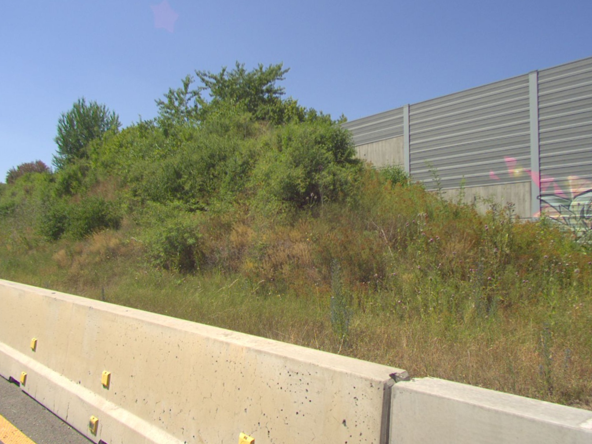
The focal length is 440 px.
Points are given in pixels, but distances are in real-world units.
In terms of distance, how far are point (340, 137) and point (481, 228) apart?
5429mm

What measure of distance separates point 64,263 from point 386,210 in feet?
35.3

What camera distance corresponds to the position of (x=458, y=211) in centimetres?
988

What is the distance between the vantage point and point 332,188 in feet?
35.3

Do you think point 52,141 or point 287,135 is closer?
point 287,135

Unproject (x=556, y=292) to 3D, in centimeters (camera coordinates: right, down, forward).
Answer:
(401, 106, 701)

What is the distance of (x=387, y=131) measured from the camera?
1602 cm

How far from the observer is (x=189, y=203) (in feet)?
45.3

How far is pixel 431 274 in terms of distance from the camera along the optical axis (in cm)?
771

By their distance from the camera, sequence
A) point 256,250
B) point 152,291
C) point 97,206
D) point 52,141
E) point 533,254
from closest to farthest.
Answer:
1. point 533,254
2. point 152,291
3. point 256,250
4. point 97,206
5. point 52,141

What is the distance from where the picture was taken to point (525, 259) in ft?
25.9

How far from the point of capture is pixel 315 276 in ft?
28.4

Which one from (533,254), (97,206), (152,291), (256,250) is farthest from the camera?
(97,206)

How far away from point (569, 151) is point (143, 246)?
39.4 feet

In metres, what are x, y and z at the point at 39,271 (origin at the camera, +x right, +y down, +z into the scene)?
(-8.39, 1.56, 13.85)

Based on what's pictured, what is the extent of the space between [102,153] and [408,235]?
102ft

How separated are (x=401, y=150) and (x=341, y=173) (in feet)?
17.8

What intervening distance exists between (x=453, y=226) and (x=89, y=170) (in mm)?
28609

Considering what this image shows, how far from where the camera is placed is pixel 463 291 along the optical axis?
7.39 meters

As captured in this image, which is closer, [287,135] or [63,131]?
[287,135]

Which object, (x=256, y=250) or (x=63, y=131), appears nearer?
(x=256, y=250)

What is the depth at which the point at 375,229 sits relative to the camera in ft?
32.4

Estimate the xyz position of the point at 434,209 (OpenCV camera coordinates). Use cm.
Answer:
(320, -27, 1035)
